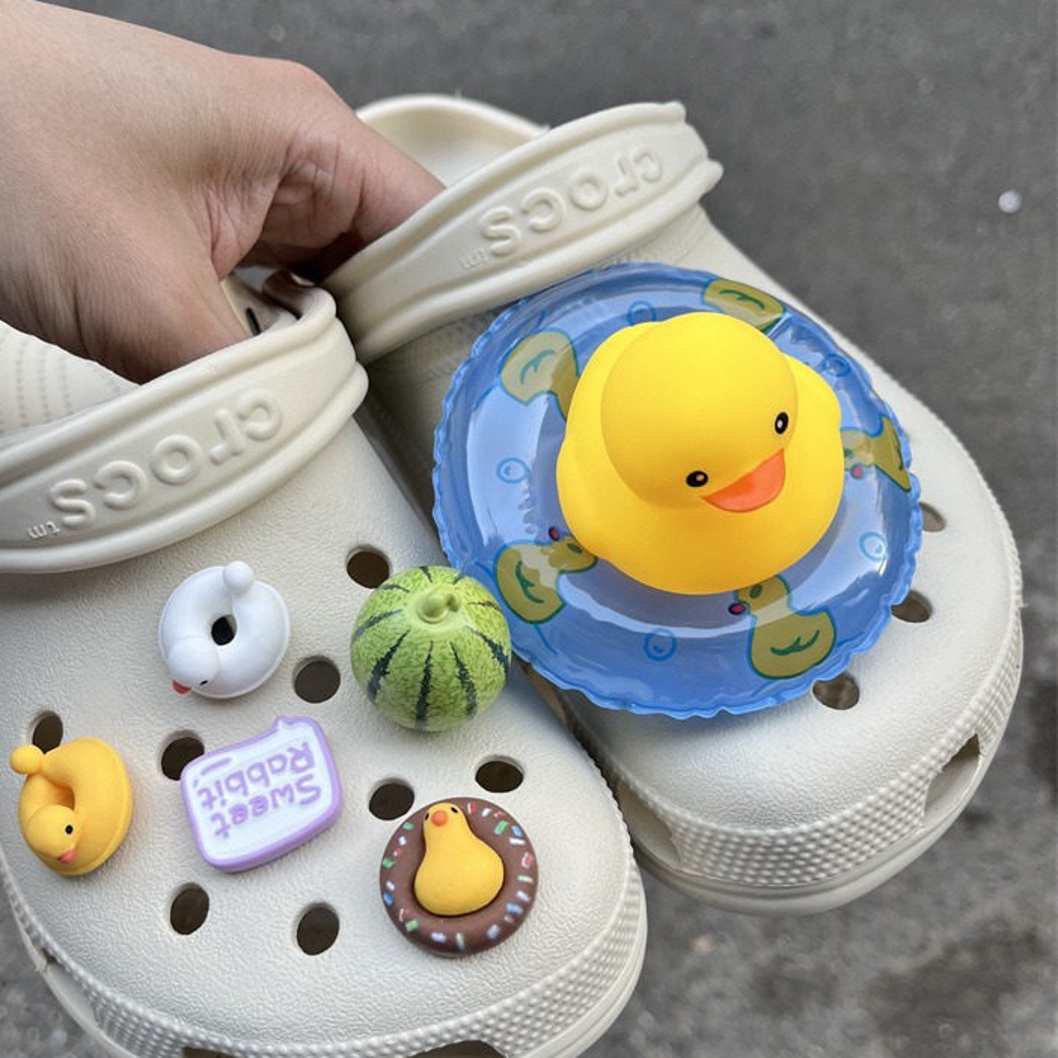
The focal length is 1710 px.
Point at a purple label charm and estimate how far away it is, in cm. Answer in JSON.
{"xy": [262, 795], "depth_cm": 35.8}
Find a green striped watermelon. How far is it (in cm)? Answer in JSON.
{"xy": [431, 648], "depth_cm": 34.3}
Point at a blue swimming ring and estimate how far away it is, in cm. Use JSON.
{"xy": [611, 603], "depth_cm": 37.4}
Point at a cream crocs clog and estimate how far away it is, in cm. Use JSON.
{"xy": [754, 766], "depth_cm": 36.6}
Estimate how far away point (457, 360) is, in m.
0.405
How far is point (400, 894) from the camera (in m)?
0.347
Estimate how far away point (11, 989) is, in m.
0.462
